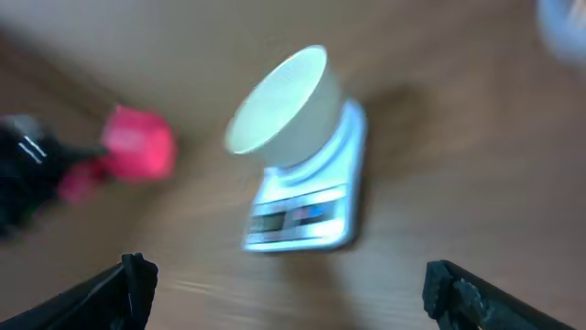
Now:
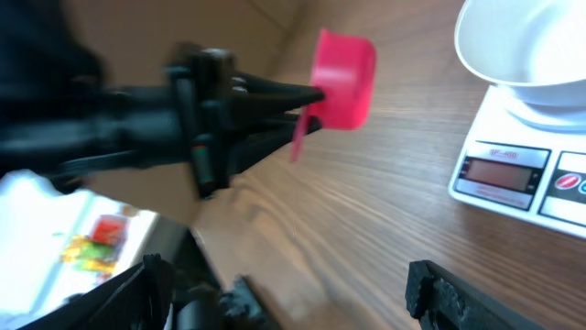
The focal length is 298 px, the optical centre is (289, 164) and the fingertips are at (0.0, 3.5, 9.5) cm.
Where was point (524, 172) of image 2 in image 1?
[282, 216]
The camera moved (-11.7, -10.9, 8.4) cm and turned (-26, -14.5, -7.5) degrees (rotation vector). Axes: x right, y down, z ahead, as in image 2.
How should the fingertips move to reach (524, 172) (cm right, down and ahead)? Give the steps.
In image 1: (282, 216)
Lens distortion: small
Without the rotation = (282, 216) rotated by (26, 14.5, 7.5) degrees = (363, 81)
Parallax in x = 363 - 524 = -161 px
Pixels from centre = 363 - 289 = 74 px
Depth = (focal length * move right - pixels from centre * move ahead) / parallax = (298 * (-11.7) - 74 * 8.4) / (-161) = (-3486.6 - 621.6) / (-161) = -4108.2 / (-161) = 25.5 cm
Right of the camera ≈ 20.3 cm
Down from the camera ≈ 0.7 cm
From the fingertips = (right, down, depth) - fingertips = (20.3, 0.7, 25.5) - (0.0, 3.5, 9.5) = (20.3, -2.8, 16.0) cm
Is that point where the fingertips would close? no
